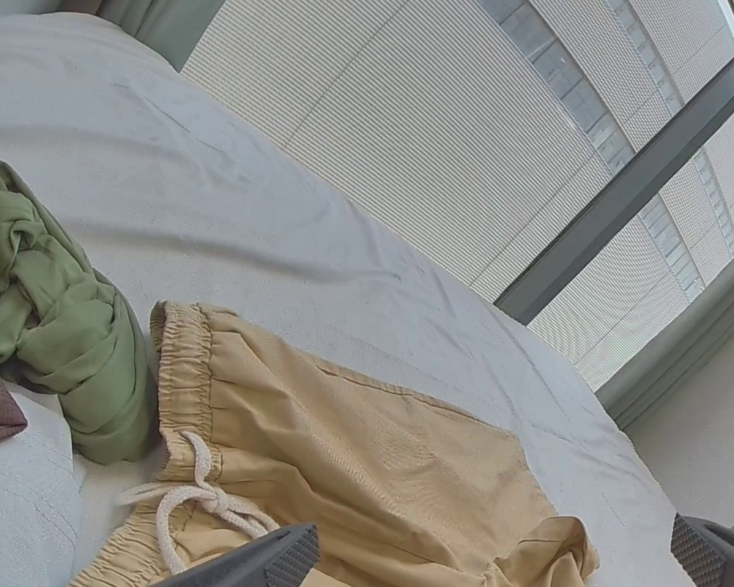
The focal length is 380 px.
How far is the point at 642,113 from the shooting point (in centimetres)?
99.1

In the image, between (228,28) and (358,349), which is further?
(228,28)

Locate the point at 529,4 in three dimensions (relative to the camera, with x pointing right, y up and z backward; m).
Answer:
(0.385, 0.826, -0.858)

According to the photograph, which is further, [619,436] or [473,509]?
[619,436]

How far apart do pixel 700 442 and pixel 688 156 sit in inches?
55.73

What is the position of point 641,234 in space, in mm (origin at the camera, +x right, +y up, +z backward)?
(1023, 258, -1193)

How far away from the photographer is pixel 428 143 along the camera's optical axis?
3.614ft

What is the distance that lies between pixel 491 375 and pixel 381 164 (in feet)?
2.42

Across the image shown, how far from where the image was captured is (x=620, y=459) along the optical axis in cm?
77.7

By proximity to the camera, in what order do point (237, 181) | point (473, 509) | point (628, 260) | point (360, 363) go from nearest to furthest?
point (473, 509) < point (360, 363) < point (237, 181) < point (628, 260)

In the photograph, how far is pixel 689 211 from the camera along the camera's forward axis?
112.9cm

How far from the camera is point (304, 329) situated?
0.41m

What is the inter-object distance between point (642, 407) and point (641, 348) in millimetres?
340

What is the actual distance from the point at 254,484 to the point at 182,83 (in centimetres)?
91.8

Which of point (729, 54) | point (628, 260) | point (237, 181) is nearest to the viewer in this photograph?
point (237, 181)

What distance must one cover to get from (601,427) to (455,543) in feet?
2.89

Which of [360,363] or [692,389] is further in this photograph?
[692,389]

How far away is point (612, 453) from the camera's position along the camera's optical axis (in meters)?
0.76

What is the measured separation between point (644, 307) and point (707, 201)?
556mm

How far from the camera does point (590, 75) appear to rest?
947 mm

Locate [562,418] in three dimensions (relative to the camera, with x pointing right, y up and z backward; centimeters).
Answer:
(42.5, -27.8, -73.1)

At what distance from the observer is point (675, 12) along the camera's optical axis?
0.76 m

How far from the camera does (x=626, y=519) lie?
0.50 metres
